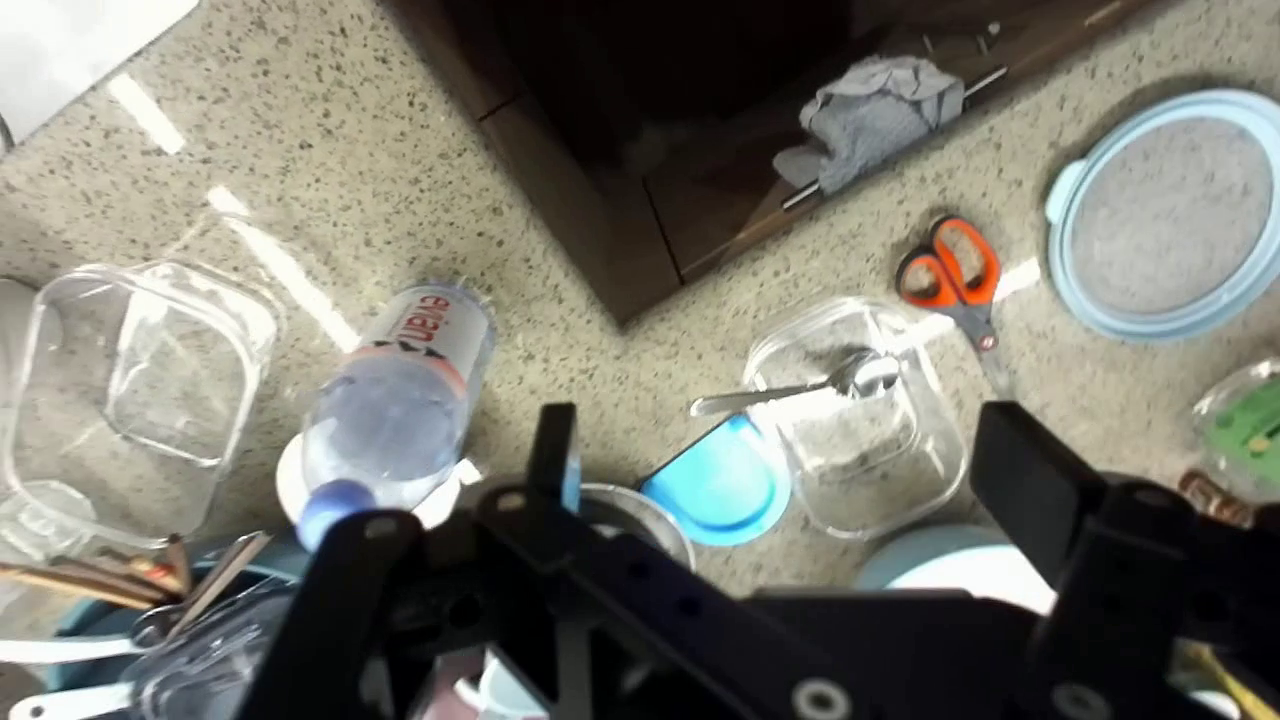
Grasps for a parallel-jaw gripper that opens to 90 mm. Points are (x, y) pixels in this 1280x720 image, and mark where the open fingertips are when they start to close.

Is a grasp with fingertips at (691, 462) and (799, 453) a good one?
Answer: Yes

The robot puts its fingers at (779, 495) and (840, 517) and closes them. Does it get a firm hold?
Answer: No

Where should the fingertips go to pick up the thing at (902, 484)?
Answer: [[786, 530], [835, 481]]

